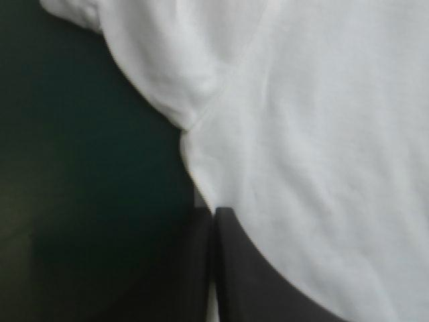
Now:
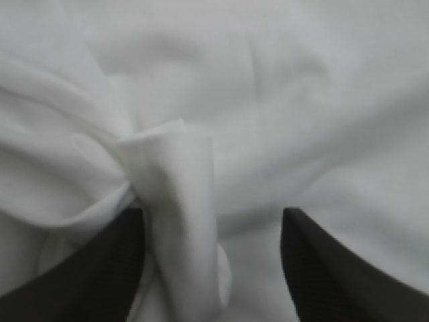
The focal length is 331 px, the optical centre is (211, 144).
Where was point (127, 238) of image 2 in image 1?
on the gripper
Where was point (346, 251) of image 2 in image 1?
on the gripper
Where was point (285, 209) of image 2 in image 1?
on the gripper
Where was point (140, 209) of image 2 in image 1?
on the gripper
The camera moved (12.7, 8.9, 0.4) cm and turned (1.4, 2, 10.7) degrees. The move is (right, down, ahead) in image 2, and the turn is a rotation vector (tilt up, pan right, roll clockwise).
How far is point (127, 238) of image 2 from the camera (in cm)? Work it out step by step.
In image 1: it moves with the camera, so can't triangulate
Estimated depth ≈ 9.9 cm
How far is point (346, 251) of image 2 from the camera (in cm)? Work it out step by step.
In image 1: it moves with the camera, so can't triangulate
Estimated depth ≈ 8.7 cm
